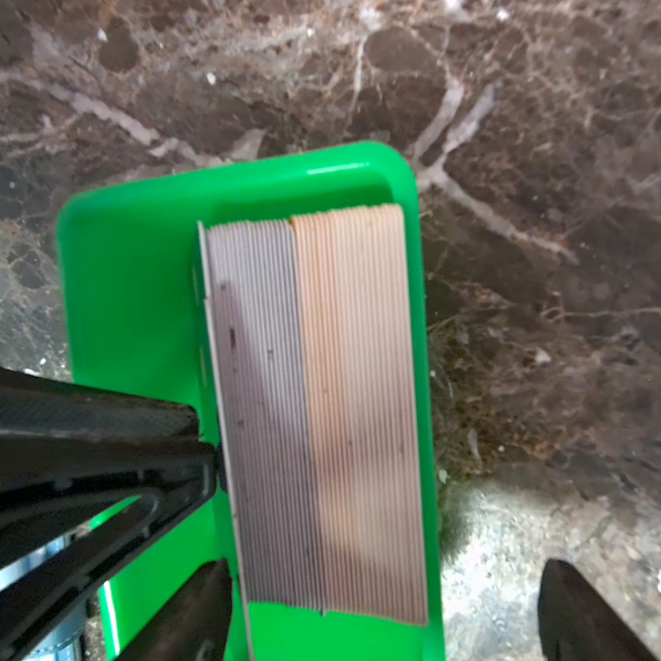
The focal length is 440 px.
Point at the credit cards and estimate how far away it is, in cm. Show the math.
Location: (314, 402)
Opposite edges: (301, 216), (332, 611)
Apparent size = sqrt((332 - 301)**2 + (611 - 216)**2) = 396 px
True size ~ 8.4 cm
Distance from the camera = focal length * true size / apparent size = 440 * 8.4 / 396 = 9.3 cm
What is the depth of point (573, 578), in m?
0.085
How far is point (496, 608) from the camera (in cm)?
13.6
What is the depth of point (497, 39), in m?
0.121
